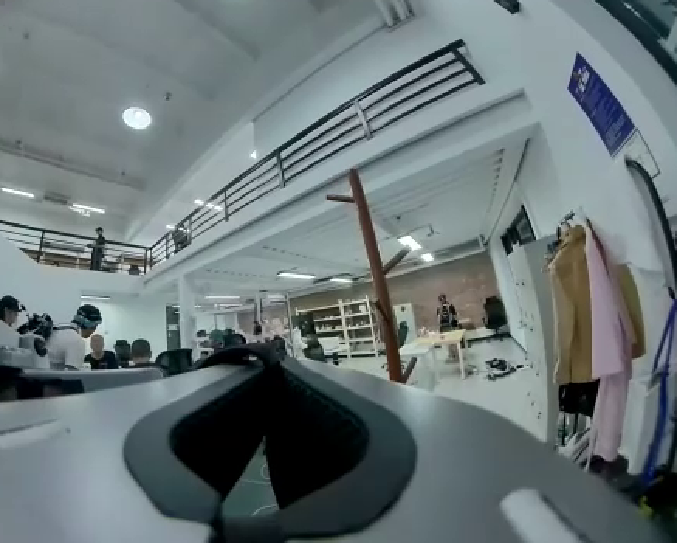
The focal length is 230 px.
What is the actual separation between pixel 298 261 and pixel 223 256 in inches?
75.12

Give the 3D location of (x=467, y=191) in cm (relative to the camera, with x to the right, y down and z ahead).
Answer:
(195.9, -113.6, 329.1)

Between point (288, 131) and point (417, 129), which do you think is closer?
point (417, 129)

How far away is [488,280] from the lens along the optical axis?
640.0 centimetres

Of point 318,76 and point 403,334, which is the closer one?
point 318,76

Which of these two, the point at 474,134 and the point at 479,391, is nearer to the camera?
the point at 474,134

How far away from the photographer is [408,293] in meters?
7.252

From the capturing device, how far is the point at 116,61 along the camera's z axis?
195.5 centimetres

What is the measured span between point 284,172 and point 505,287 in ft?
21.574

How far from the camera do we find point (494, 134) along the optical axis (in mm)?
1645

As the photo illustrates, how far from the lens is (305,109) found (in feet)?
9.797

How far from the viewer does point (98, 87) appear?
85.22 inches

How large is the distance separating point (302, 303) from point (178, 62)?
22.239 feet

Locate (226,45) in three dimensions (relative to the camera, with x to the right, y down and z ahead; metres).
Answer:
(-1.729, -3.884, 2.644)

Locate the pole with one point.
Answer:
[374, 267]

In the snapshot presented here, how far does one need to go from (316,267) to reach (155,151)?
5048 mm

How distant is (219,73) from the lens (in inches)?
121.38

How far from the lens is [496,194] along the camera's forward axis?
352.2cm
